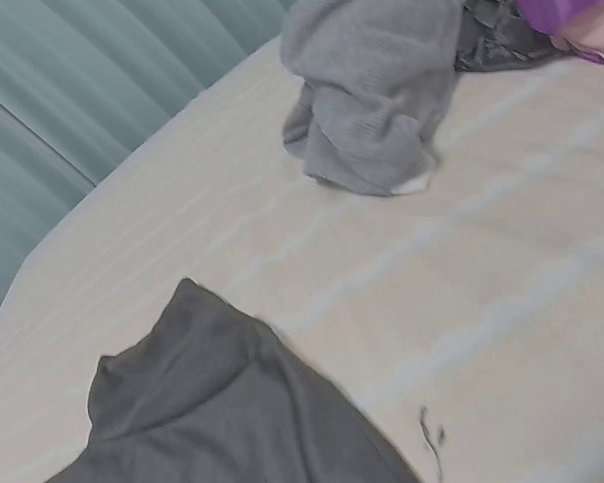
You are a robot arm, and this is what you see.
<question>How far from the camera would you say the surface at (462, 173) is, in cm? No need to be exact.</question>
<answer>28 cm</answer>
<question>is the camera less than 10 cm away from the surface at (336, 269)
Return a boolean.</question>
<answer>False</answer>
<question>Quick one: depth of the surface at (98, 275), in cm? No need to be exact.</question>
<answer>54 cm</answer>
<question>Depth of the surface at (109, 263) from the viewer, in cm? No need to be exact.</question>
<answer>55 cm</answer>
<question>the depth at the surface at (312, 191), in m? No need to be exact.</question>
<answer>0.36 m</answer>
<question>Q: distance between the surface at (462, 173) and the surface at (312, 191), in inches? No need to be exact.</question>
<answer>5 in</answer>
